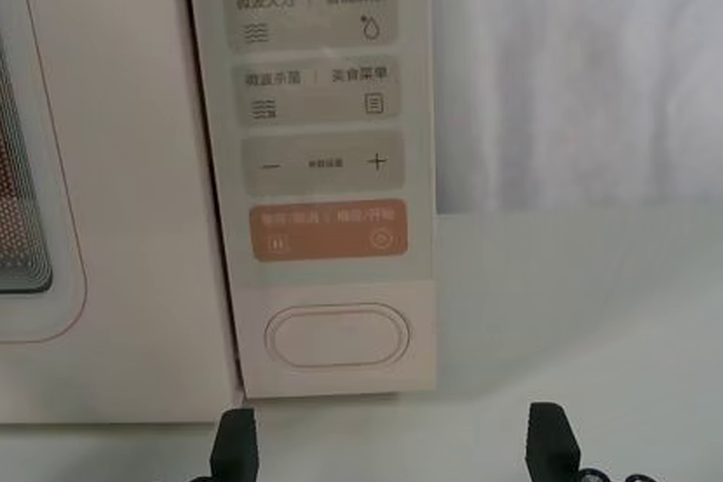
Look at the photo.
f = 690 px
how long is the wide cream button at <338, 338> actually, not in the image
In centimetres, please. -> 5.5
